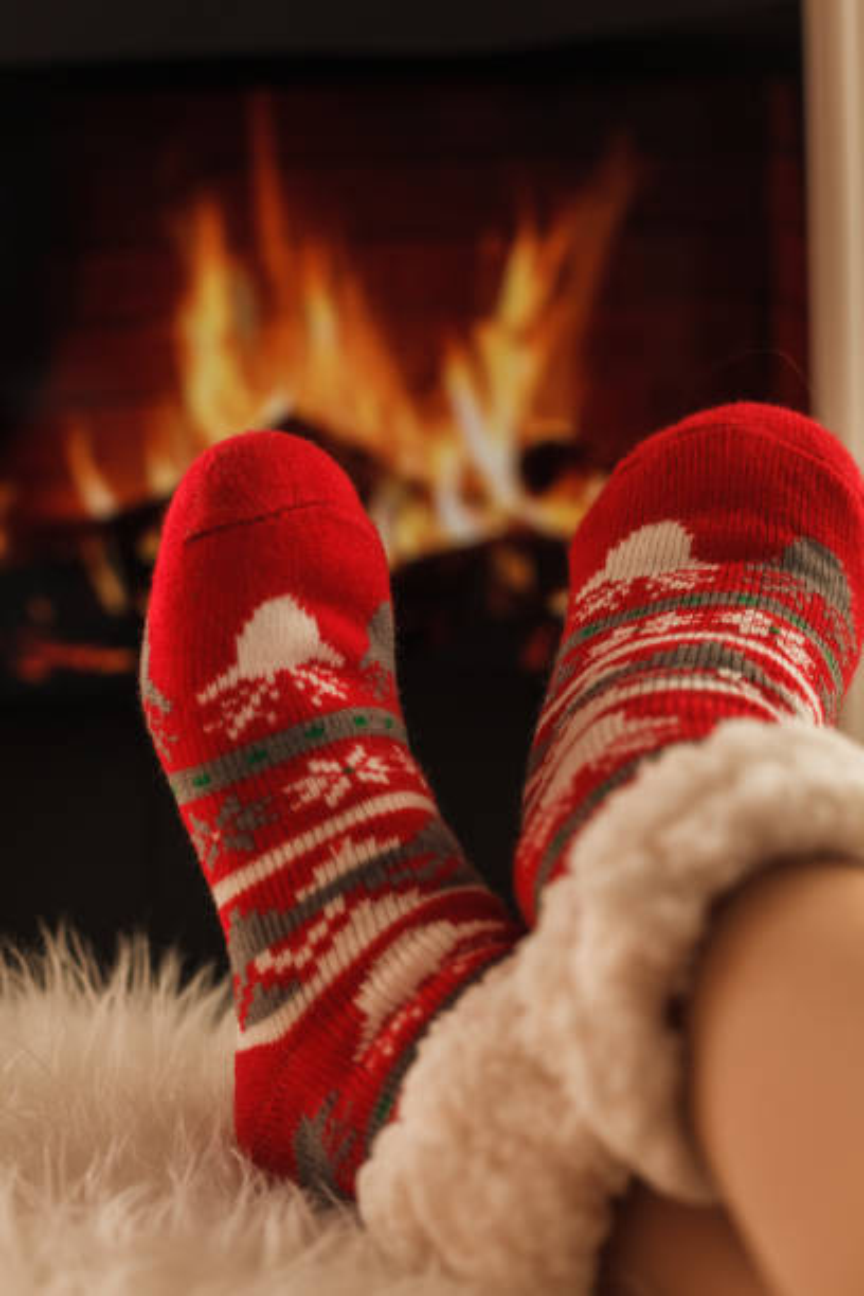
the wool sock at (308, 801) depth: 65.0 centimetres.
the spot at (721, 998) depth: 46.0 centimetres.
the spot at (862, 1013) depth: 44.5 centimetres.
